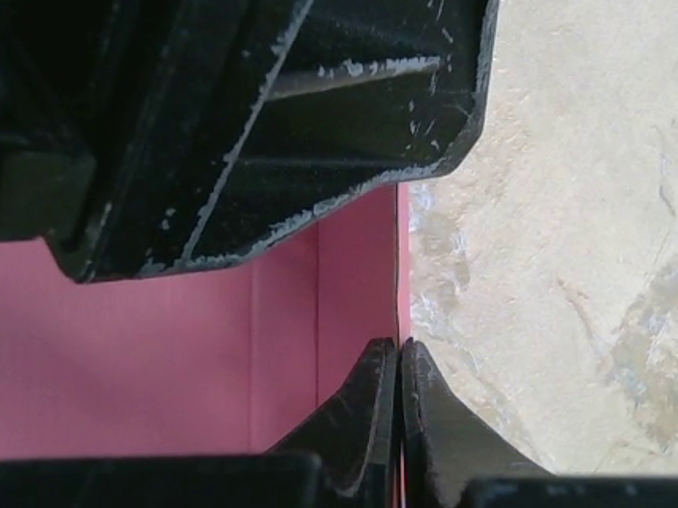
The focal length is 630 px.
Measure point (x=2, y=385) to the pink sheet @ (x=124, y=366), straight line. 33 mm or so.
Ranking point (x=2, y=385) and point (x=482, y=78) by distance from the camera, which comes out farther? Looks like point (x=2, y=385).
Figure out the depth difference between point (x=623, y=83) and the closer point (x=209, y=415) About 75 mm further away.
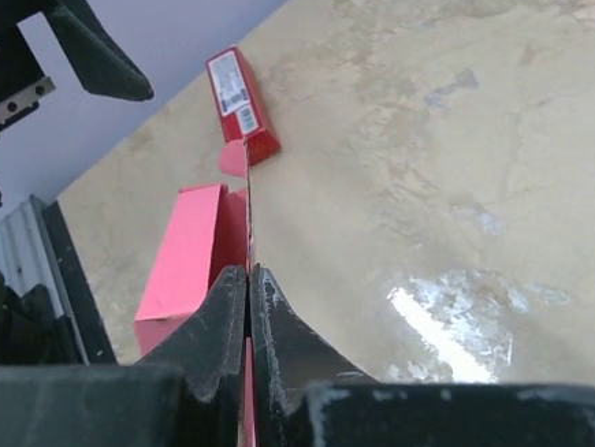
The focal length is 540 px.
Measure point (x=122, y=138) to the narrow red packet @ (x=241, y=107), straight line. 284 mm or so.
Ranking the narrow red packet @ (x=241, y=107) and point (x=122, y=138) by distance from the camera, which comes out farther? Looks like point (x=122, y=138).
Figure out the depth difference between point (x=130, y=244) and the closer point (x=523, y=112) About 133 mm further away.
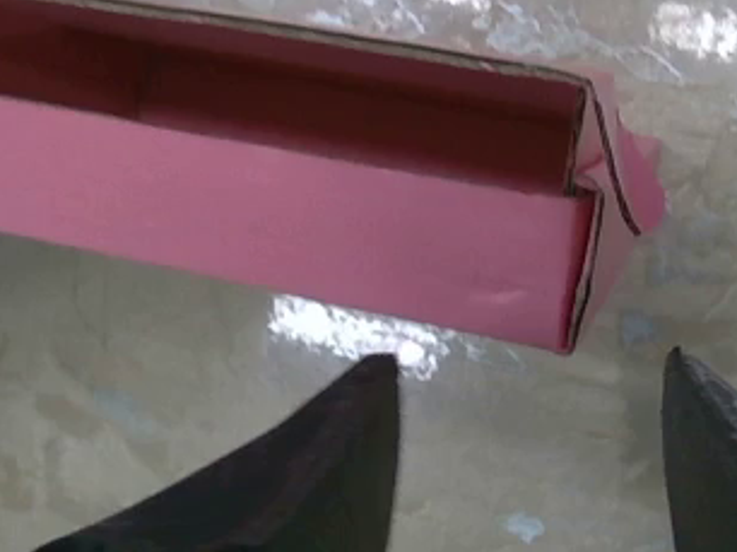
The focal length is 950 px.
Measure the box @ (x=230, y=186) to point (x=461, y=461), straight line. 105 mm or so.
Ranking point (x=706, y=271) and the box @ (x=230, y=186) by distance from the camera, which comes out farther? Looks like point (x=706, y=271).
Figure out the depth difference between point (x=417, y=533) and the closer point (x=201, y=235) About 78 mm further away.
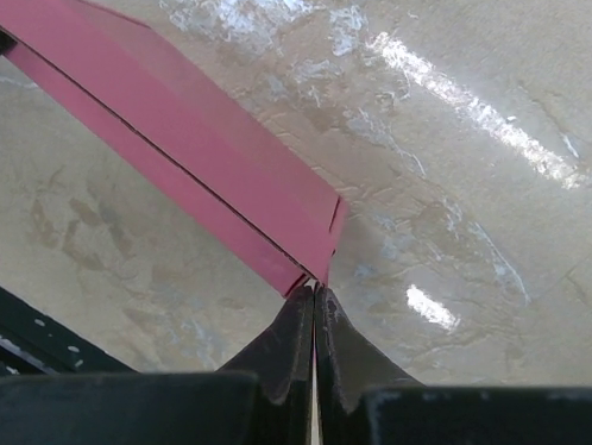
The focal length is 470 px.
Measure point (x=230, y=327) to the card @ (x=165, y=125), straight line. 143 mm or so.
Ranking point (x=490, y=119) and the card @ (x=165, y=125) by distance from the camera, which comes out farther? Looks like point (x=490, y=119).
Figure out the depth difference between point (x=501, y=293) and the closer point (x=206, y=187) About 96 mm further away.
